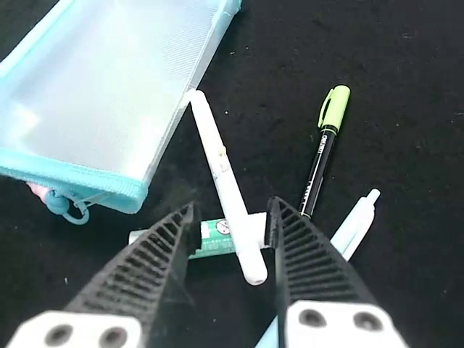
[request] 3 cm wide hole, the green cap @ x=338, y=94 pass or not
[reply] yes
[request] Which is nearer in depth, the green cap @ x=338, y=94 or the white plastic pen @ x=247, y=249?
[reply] Comparing the green cap @ x=338, y=94 and the white plastic pen @ x=247, y=249, the smaller distance from the camera belongs to the white plastic pen.
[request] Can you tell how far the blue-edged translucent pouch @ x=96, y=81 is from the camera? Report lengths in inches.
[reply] The estimated depth of the blue-edged translucent pouch @ x=96, y=81 from the camera is 8.7 in.
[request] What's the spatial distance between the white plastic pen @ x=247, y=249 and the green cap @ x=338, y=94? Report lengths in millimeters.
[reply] The estimated distance from the green cap @ x=338, y=94 to the white plastic pen @ x=247, y=249 is 137 mm.
